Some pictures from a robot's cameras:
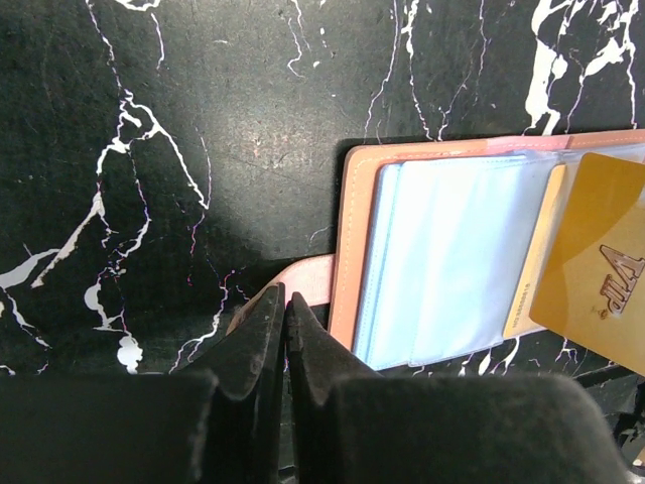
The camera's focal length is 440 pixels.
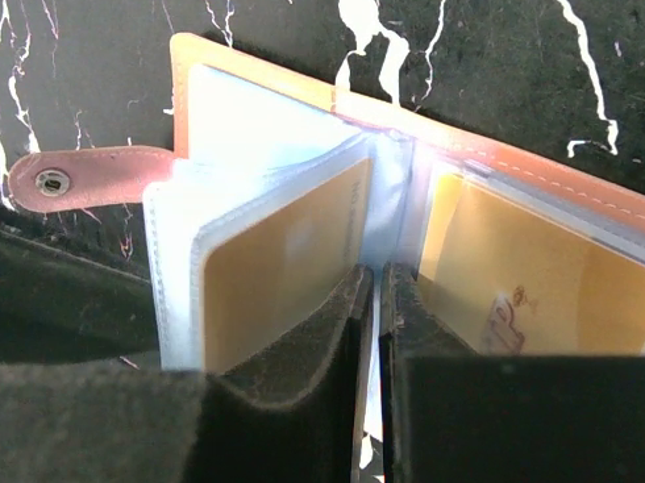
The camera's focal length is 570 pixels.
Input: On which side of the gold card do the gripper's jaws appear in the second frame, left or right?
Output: Left.
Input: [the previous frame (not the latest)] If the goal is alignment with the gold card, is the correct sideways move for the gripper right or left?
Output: Right.
